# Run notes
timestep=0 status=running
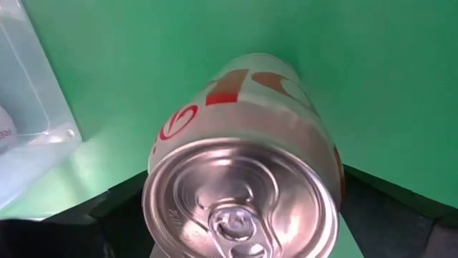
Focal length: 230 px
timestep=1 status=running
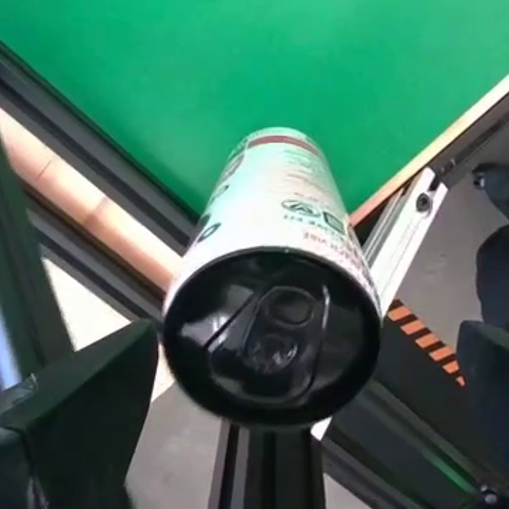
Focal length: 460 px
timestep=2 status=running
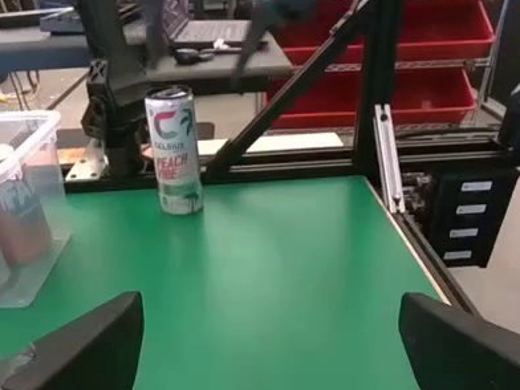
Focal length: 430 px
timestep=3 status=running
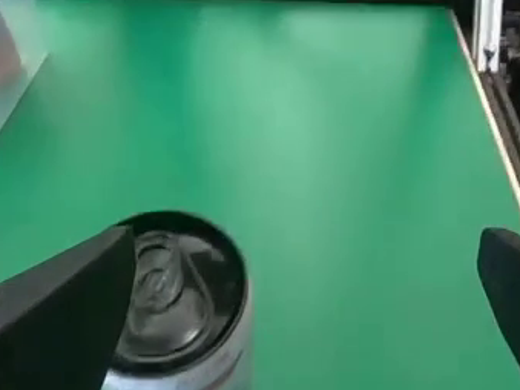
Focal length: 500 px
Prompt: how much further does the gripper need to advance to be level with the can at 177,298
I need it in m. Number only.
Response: 0.022

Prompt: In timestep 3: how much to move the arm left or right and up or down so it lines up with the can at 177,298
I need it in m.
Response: 0.035 left; 0.029 down

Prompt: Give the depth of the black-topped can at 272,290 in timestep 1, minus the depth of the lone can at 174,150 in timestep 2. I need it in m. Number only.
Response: -0.410

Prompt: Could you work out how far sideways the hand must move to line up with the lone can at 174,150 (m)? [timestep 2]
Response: 0.086 left

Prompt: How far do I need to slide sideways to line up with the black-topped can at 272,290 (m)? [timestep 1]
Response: 0.009 left

